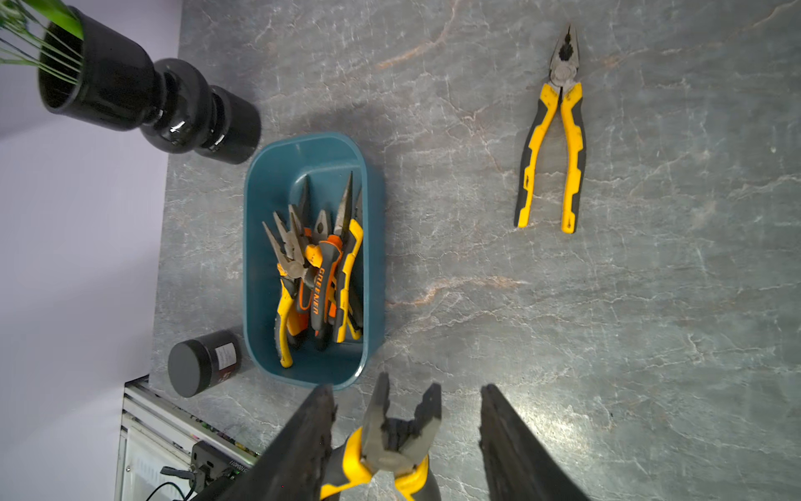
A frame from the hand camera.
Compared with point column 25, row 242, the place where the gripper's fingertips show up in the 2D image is lower.
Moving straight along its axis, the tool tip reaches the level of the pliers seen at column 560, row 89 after 22.6 centimetres.
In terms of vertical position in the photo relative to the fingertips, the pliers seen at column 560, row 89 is further up.
